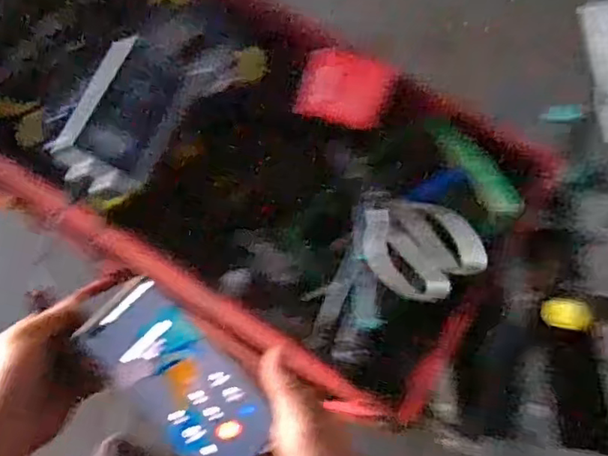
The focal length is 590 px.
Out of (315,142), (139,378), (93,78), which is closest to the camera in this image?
(139,378)

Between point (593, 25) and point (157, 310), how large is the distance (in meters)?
0.69

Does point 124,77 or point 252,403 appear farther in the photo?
point 124,77

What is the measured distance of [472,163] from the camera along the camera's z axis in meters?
0.71

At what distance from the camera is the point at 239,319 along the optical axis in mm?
627

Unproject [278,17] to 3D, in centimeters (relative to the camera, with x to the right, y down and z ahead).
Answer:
(-3.3, -23.6, 68.6)

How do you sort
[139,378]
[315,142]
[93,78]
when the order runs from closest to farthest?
[139,378] < [93,78] < [315,142]

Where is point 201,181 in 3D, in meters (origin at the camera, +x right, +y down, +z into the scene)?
(-0.116, -0.051, 0.652)

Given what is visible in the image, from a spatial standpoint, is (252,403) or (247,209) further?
(247,209)

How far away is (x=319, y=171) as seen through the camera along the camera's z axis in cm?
67.9

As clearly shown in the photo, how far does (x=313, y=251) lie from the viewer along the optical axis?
66.0 cm

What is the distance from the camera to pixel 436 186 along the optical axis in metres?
0.69

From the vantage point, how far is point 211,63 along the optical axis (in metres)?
0.67

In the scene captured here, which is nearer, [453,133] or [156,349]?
[156,349]

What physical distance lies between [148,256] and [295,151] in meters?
0.20

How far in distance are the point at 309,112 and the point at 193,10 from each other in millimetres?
174

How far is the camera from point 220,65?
2.203 ft

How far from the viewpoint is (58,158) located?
608 mm

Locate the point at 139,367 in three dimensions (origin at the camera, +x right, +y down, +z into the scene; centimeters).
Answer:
(-12.6, 10.7, 43.4)

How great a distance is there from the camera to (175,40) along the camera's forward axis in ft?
2.15

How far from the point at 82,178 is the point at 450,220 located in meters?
0.39

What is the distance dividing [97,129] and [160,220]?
118 millimetres

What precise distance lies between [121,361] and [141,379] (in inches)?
0.83
